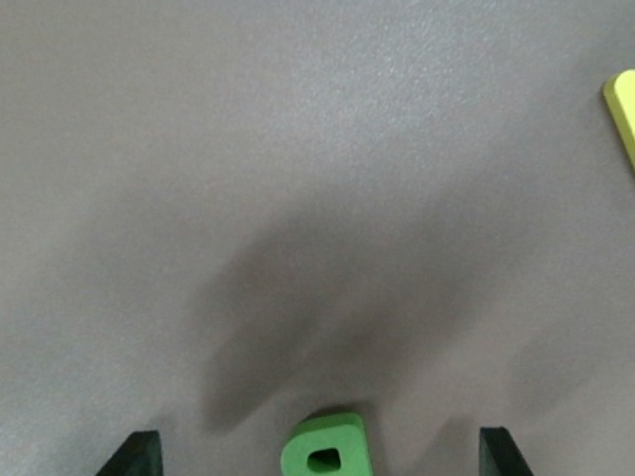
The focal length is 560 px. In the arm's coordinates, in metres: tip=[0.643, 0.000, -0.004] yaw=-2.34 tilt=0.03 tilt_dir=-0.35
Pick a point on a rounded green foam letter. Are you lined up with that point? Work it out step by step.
Rounded green foam letter: at (323, 456)
Going straight down, the gripper lands at: (321, 439)
Error right in the image ≈ 0.001 m
Error up in the image ≈ -0.005 m
Image right, in the arm's axes = (cos(yaw), sin(yaw)) = (cos(-2.34), sin(-2.34)) = (-0.696, -0.718)
Image up, in the arm's axes = (-sin(yaw), cos(yaw)) = (0.718, -0.696)
Move = error right × image right + error up × image up = 0.001 × (-0.696, -0.718) + (-0.005) × (0.718, -0.696) = (-0.004, 0.003) m
Target = tip + move = (0.643, 0.000) + (-0.004, 0.003) = (0.639, 0.003) m
Distance to move = √((-0.004)² + 0.003²) = 0.005 m
Lined up (within 0.02 m)? 0.005 < 0.02, so yes
